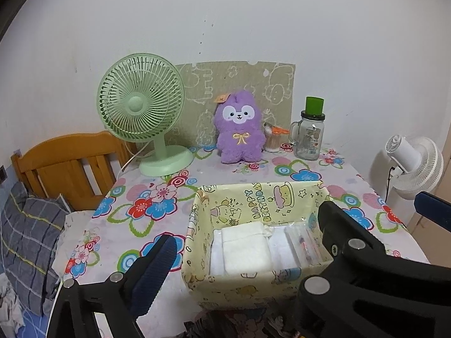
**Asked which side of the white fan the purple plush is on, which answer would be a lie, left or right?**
right

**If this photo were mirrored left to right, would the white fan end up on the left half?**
yes

